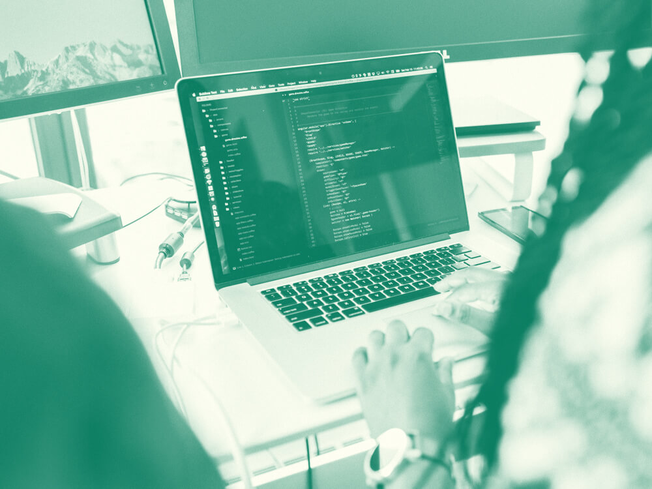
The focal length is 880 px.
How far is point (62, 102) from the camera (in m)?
1.064
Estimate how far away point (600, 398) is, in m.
0.635
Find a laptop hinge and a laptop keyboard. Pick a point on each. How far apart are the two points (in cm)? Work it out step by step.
Laptop hinge: pixel (345, 259), depth ≈ 113.0 cm
Laptop keyboard: pixel (369, 286), depth ≈ 105.9 cm
Difference across the image ≈ 4.1 cm
Depth difference = 113.0 - 105.9 = 7.1 cm
Total distance = sqrt(difference across the image^2 + depth difference^2) = sqrt(4.1^2 + 7.1^2) = 8.2 cm
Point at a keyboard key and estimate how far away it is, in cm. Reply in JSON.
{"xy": [400, 299], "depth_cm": 102.5}
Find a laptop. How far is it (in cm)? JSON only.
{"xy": [330, 205], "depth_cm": 112.8}
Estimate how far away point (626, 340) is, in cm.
62.3
